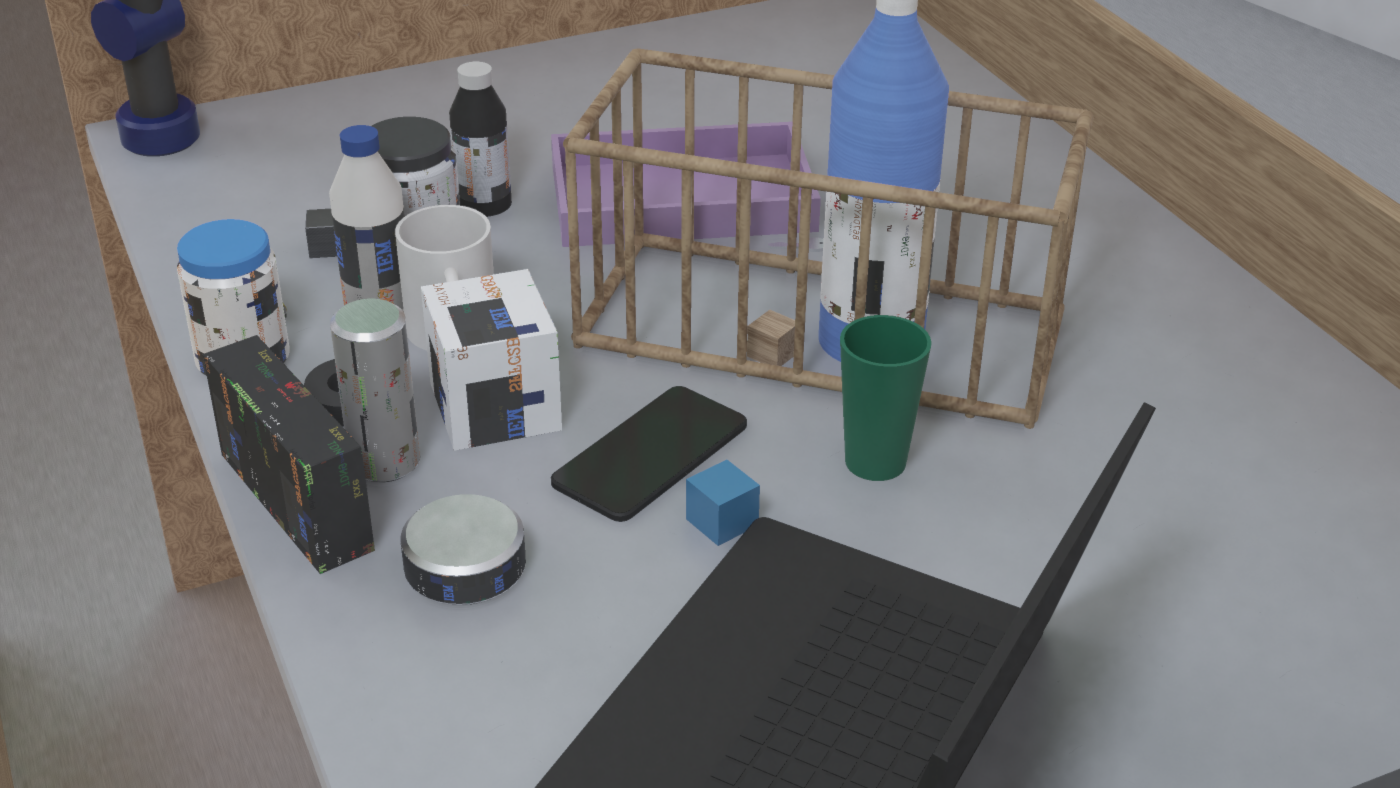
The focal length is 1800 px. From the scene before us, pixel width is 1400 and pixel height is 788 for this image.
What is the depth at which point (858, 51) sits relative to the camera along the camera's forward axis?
52.65 inches

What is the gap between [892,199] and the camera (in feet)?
4.320

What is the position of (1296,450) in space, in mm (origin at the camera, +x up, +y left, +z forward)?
(-43, -457, 1380)

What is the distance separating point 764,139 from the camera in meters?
1.735

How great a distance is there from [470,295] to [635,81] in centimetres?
26.2

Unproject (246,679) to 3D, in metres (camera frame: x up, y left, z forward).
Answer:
(-0.324, 0.514, 2.043)

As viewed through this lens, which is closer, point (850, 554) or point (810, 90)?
point (850, 554)

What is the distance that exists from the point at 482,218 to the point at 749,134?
14.27 inches

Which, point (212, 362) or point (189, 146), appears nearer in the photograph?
point (212, 362)

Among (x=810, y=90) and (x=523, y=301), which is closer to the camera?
(x=523, y=301)

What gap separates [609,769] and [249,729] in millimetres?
995

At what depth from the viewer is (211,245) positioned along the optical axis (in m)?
1.394

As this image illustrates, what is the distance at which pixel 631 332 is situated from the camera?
145.8cm

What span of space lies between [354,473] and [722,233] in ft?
1.675

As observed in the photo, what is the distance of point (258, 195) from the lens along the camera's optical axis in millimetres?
1682

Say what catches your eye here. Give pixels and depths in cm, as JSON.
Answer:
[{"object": "key", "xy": [813, 245], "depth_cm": 161.1}]

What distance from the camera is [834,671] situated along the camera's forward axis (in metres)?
1.167

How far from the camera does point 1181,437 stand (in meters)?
1.393
